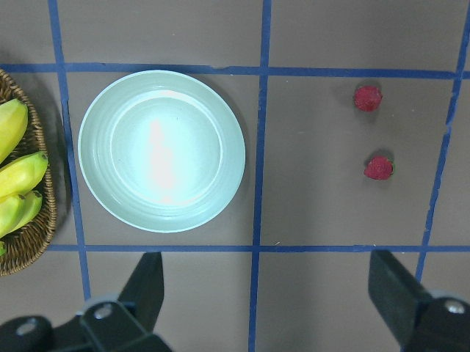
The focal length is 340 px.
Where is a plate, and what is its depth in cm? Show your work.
Pixel: (162, 144)
Opposite edges: (78, 151), (244, 151)
Size in the image = 244 - 78 = 166 px
Real size ≈ 19.5 cm
Distance = focal length × real size / size in the image = 340 × 19.5 / 166 = 39.9 cm
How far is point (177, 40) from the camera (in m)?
0.39
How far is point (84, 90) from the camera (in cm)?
40.5
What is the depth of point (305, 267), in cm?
48.5
